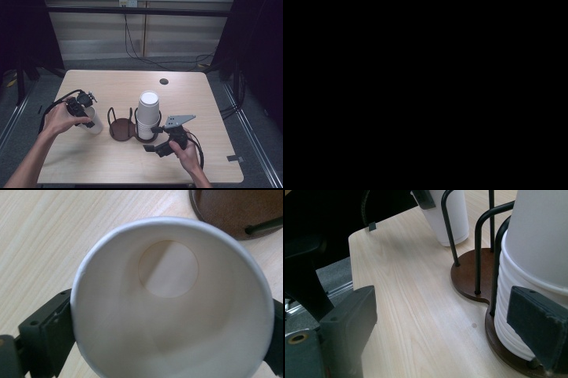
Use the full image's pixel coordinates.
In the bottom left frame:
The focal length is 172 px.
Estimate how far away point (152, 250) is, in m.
0.166
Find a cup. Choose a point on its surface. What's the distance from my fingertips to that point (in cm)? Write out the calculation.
Where the fingertips would meet: pixel (155, 294), depth: about 11.4 cm
Cup: pixel (171, 303), depth: about 15.9 cm
Forward = object depth - fingertip depth = 15.9 - 11.4 = 4.5 cm
Right of the fingertips: about 1.8 cm
Down from the fingertips: about 1.1 cm
Straight-line distance = sqrt(forward^2 + right^2 + down^2) = sqrt(4.5^2 + 1.8^2 + 1.1^2) = 5.0 cm
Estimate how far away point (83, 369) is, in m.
0.204
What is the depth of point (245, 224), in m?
0.161
